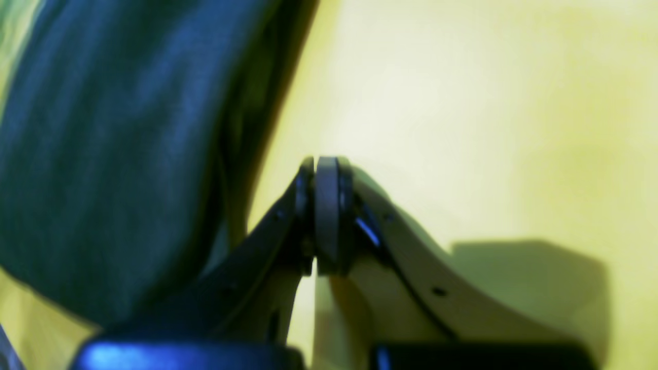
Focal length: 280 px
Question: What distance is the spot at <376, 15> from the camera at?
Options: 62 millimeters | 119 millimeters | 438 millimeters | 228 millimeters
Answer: 119 millimeters

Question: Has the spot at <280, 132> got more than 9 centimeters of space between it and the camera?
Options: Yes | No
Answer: Yes

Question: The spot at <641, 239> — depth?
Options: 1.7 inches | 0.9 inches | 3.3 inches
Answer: 3.3 inches

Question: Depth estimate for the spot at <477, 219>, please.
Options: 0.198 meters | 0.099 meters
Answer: 0.099 meters

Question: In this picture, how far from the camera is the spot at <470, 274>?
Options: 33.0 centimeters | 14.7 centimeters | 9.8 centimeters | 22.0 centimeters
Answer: 9.8 centimeters

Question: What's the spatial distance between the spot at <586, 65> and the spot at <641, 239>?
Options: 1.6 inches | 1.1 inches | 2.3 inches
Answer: 2.3 inches

